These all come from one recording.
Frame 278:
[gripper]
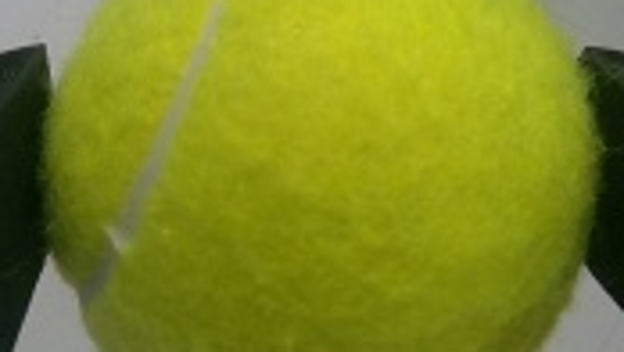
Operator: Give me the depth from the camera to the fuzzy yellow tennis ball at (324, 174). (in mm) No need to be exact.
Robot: About 79 mm.
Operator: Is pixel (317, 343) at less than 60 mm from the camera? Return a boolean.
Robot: False
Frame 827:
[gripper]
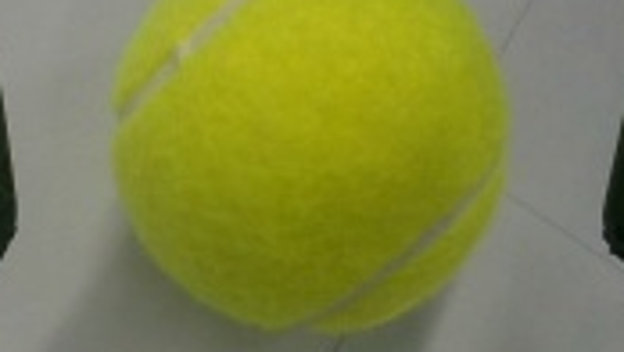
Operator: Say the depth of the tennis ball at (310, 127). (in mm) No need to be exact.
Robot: About 104 mm.
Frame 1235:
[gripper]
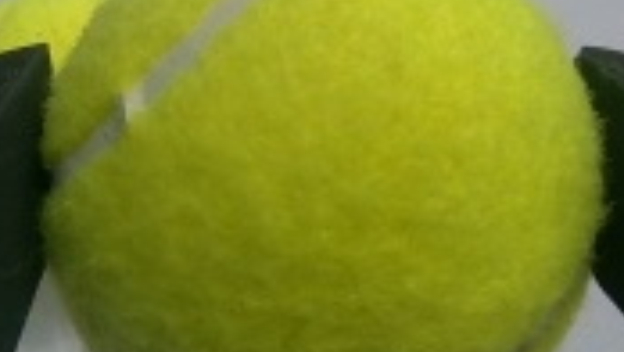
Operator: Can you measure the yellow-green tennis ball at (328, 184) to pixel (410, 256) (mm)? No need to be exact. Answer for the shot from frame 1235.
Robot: About 11 mm.
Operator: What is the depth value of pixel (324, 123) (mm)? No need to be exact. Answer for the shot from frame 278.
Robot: About 79 mm.
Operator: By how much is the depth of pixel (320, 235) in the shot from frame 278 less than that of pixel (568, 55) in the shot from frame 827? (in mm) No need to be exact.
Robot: 125 mm.
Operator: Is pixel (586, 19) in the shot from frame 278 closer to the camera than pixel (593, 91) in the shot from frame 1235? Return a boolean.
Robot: False
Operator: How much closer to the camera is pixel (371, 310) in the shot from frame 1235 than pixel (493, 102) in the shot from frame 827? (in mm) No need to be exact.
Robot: 39 mm.
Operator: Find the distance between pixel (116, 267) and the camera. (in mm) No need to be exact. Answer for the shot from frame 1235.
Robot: About 87 mm.
